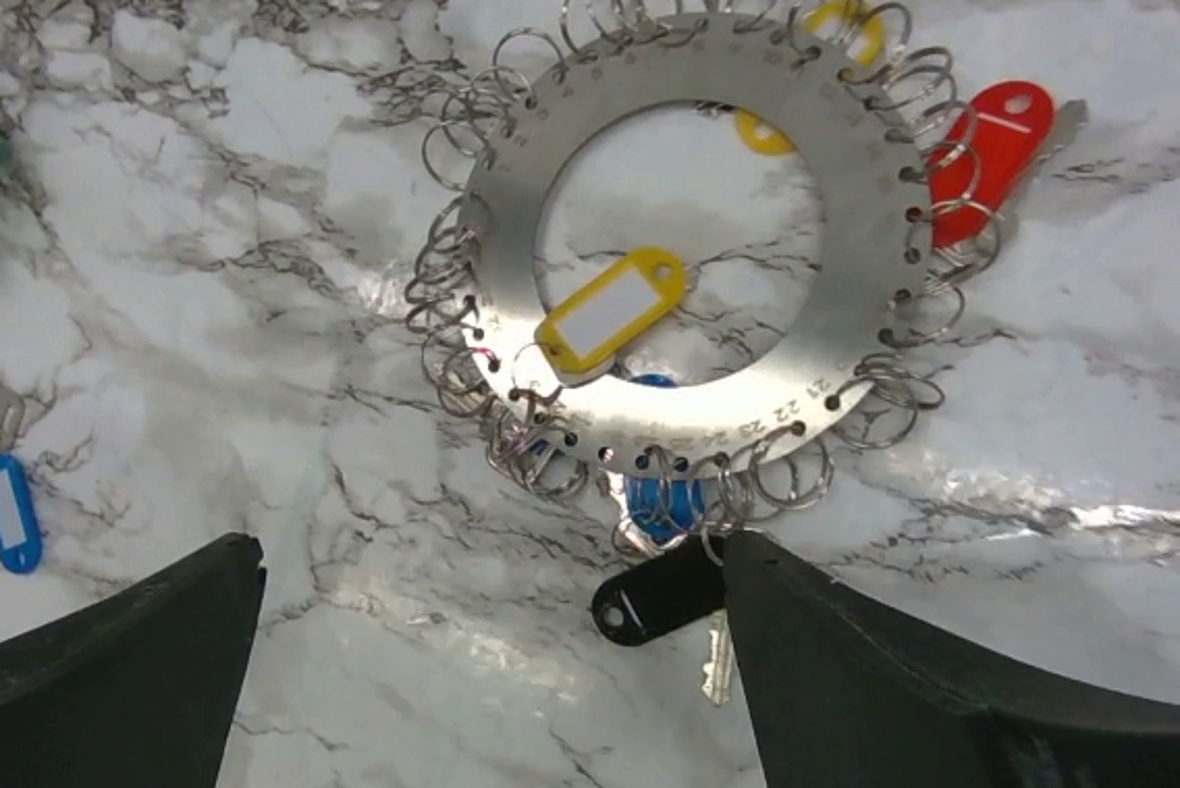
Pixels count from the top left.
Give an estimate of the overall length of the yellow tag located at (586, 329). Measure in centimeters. 4.9 centimeters
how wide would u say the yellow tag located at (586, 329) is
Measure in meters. 0.021 meters
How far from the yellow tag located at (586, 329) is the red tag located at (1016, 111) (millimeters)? 130 millimeters
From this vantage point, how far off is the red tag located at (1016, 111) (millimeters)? 217 millimeters
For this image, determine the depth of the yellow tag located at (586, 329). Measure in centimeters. 24.7 centimeters
